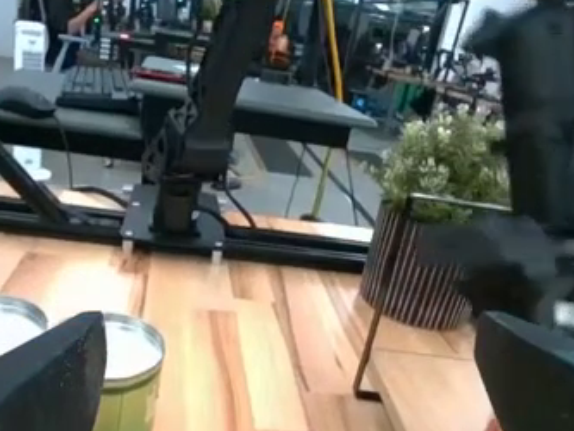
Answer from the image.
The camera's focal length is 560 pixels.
Say the depth of the spot at pixel (312, 306). Use mm. No need to be exact.

617 mm

Find the distance between the spot at pixel (407, 202) and the spot at pixel (312, 306). Use mm. No need to be exact.

152 mm

Please give distance of the spot at pixel (504, 257) from the spot at pixel (59, 135). Use mm. No need to be exact.

838 mm

i need the depth for the spot at pixel (123, 252)
Use mm. No need to be exact.

645 mm

dist the spot at pixel (187, 159) to the spot at pixel (123, 252) in mm? No need to be exact.

135 mm

Am I right that the spot at pixel (442, 276) is closer to the camera than the spot at pixel (504, 257), or not?

no

Does the spot at pixel (59, 135) lie beyond 2000 mm of the camera?

no

